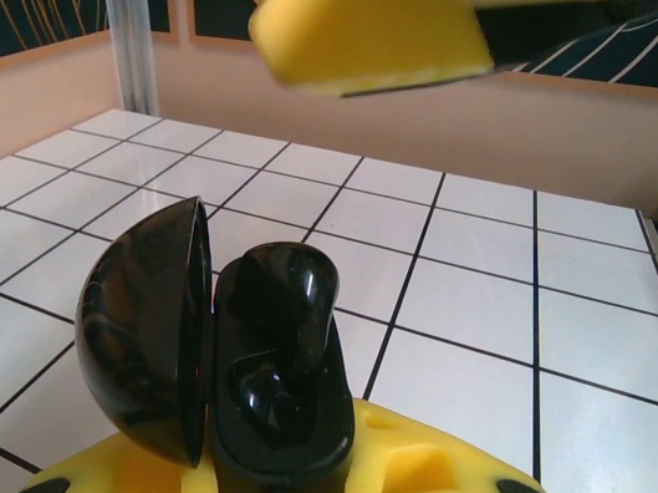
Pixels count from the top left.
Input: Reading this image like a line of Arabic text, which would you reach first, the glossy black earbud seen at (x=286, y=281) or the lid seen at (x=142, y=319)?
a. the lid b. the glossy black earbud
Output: b
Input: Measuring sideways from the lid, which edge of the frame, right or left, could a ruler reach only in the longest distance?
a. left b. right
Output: b
